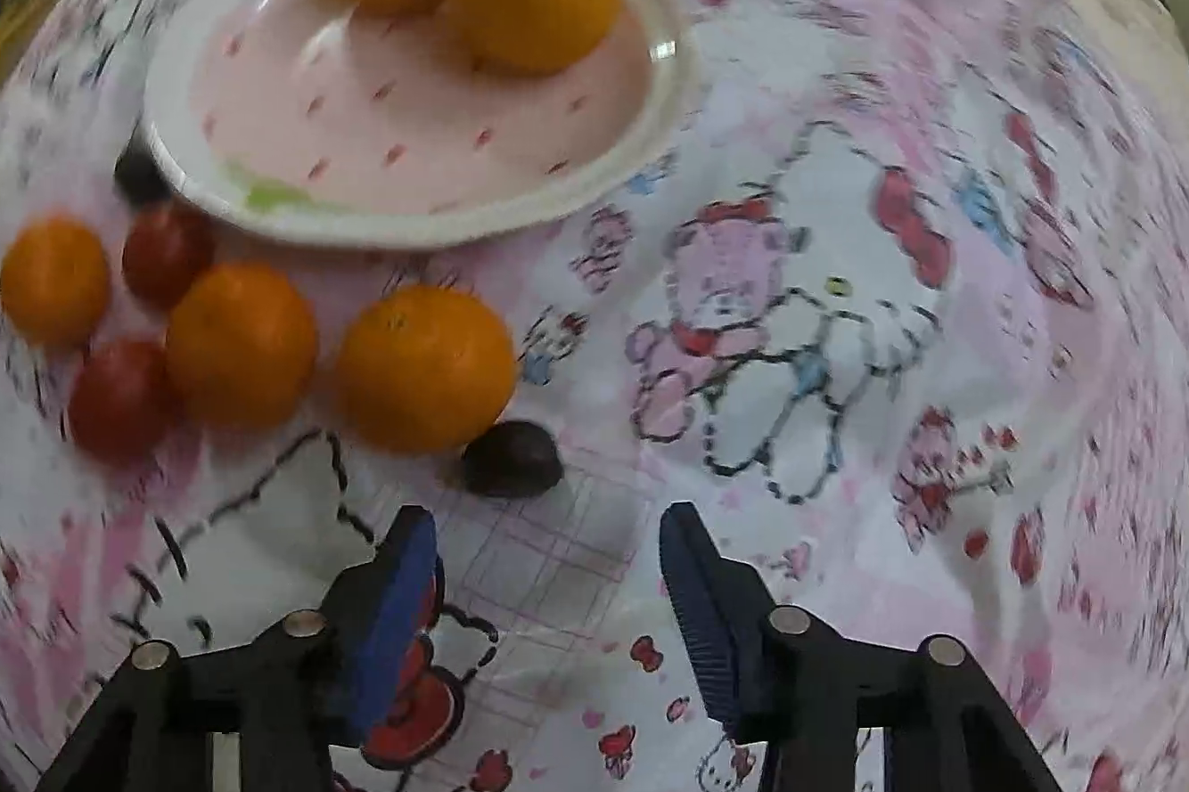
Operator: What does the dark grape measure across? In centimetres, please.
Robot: around 2.5 cm
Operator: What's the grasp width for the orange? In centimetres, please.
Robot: around 4.4 cm
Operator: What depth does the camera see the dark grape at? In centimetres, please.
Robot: around 13.0 cm
